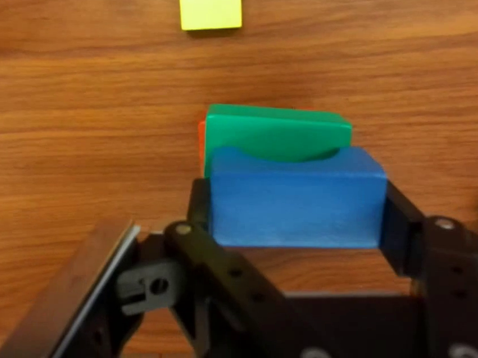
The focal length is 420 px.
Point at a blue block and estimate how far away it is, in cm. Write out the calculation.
Pixel: (286, 204)
Endpoints: (211, 197), (384, 197)
Size in pixels = 384 - 211 = 173 px
Physical size ≈ 6.1 cm
Depth = focal length × physical size / size in pixels = 420 × 6.1 / 173 = 14.8 cm
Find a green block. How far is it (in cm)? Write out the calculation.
Pixel: (280, 135)
Endpoints: (205, 140), (350, 140)
Size in pixels = 350 - 205 = 145 px
Physical size ≈ 5.9 cm
Depth = focal length × physical size / size in pixels = 420 × 5.9 / 145 = 17.1 cm
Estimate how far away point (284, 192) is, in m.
0.147
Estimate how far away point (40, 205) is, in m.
0.259
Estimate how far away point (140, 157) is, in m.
0.246
